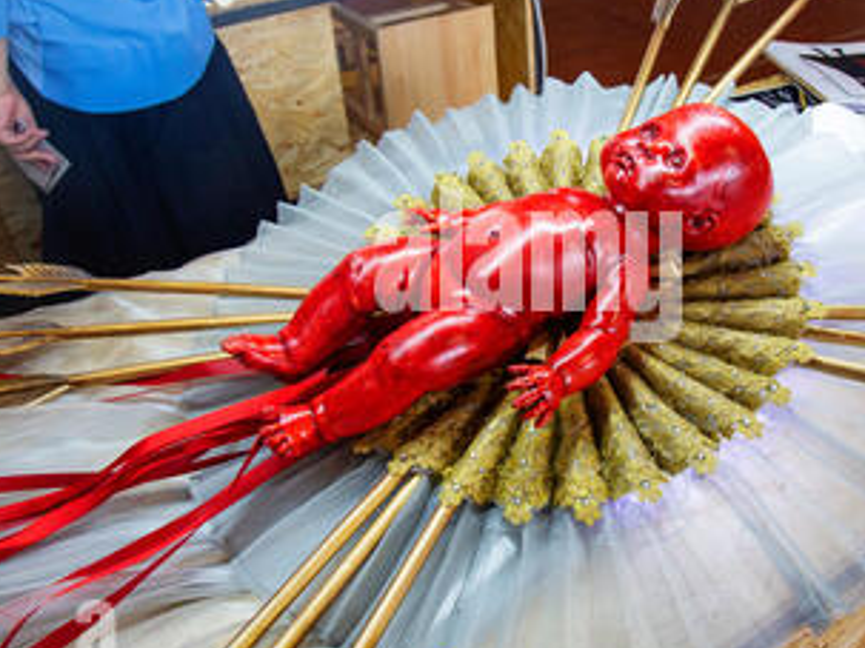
Q1. What's the depth of the red baby figure in this frame?
A. 1.97 metres B. 0.98 metres C. 7.95 metres D. 3.96 metres
A1. B

Q2. For this image, determine the depth of the wooden crate at (412, 55).
A. 1.24 metres B. 2.50 metres
A2. B

Q3. If you stretched a string from the red baby figure at (515, 281) straight to the wooden crate at (412, 55), how long would it be?
A. 0.45 metres B. 1.06 metres C. 0.69 metres D. 1.63 metres
A3. D

Q4. Quick one: depth of the point at (192, 7)?
A. 1.65 metres B. 0.94 metres
A4. A

Q5. what depth is the point at (186, 198) at
A. 0.88 metres B. 1.81 metres
A5. B

Q6. Depth reading at the point at (278, 84)?
A. 2.45 metres B. 3.76 metres
A6. A

